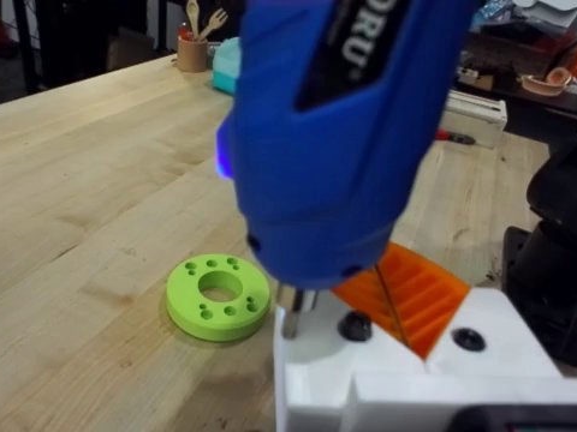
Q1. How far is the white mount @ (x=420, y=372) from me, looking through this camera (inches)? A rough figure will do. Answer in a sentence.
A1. The estimated depth of the white mount @ (x=420, y=372) from the camera is 3 inches.

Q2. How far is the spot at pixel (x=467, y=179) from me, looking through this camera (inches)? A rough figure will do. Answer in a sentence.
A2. The estimated depth of the spot at pixel (x=467, y=179) from the camera is 25 inches.

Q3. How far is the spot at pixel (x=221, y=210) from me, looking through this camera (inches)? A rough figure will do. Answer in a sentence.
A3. The estimated depth of the spot at pixel (x=221, y=210) from the camera is 19 inches.

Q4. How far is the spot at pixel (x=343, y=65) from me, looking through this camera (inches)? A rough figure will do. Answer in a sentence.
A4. The estimated depth of the spot at pixel (x=343, y=65) from the camera is 3 inches.

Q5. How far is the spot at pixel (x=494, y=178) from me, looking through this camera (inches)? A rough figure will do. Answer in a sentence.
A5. The estimated depth of the spot at pixel (x=494, y=178) from the camera is 26 inches.

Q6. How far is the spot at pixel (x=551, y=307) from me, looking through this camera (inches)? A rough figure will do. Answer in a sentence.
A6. The estimated depth of the spot at pixel (x=551, y=307) from the camera is 16 inches.

